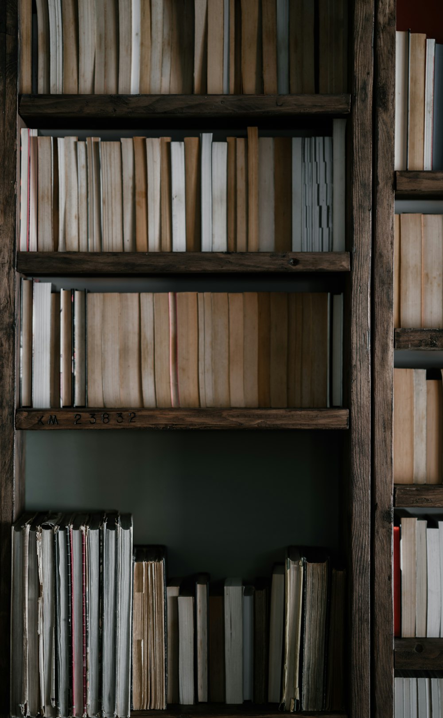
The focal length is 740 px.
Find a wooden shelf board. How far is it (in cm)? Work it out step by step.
Pixel: (181, 419)
Opposite edges: (15, 419), (348, 419)
Size in pixels = 348 - 15 = 333 px
True size ≈ 53.2 cm
Distance = focal length × true size / size in pixels = 740 × 53.2 / 333 = 118.2 cm
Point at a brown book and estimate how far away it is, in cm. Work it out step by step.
Pixel: (416, 101)
Opposite edges: (415, 169), (418, 32)
Size in pixels = √((418 - 415)² + (169 - 32)²) = 137 px
True size ≈ 22.4 cm
Distance = focal length × true size / size in pixels = 740 × 22.4 / 137 = 121.0 cm
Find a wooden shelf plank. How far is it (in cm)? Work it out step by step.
Pixel: (176, 108)
Opposite edges: (18, 108), (349, 105)
Size in pixels = √((349 - 18)² + (108 - 105)²) = 331 px
True size ≈ 53.4 cm
Distance = focal length × true size / size in pixels = 740 × 53.4 / 331 = 119.4 cm
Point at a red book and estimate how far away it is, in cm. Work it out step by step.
Pixel: (396, 581)
Opposite edges: (396, 526), (396, 635)
Size in pixels = 635 - 526 = 109 px
True size ≈ 17.9 cm
Distance = focal length × true size / size in pixels = 740 × 17.9 / 109 = 121.5 cm
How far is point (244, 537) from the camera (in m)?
1.329
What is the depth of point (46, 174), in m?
1.221
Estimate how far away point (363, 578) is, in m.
1.168
